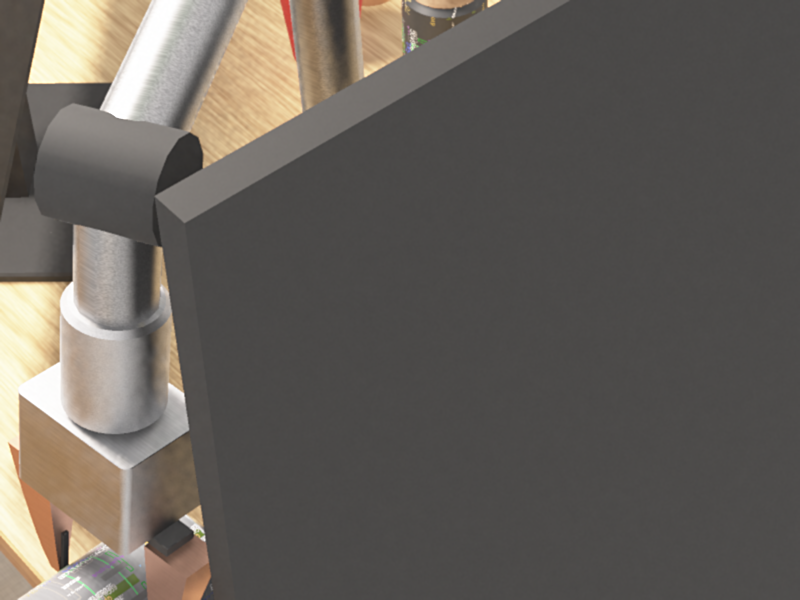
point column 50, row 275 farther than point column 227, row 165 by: 0.7 metres
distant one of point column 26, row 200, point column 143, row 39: Point column 26, row 200
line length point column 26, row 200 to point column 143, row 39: 0.7 metres
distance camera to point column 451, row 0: 1.5 metres
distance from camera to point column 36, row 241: 1.5 metres
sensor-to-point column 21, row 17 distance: 1.4 metres
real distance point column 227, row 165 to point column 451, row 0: 0.7 metres
